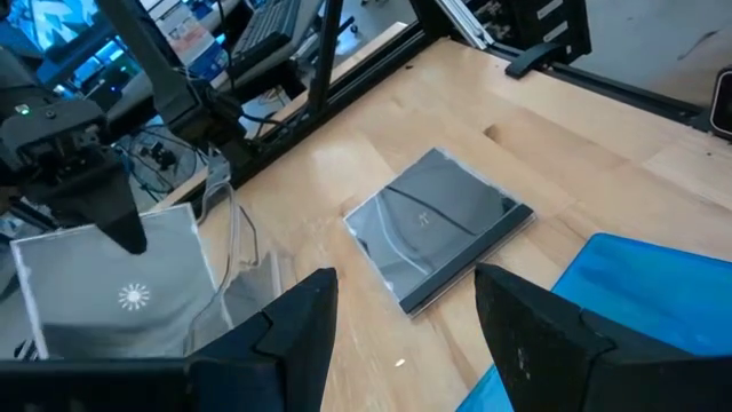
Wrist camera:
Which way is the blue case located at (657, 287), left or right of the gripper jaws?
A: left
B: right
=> B: right
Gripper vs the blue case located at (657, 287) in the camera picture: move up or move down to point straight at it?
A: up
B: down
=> B: down
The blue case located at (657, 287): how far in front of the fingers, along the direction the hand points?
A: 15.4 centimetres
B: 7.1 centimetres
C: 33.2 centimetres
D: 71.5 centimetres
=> B: 7.1 centimetres
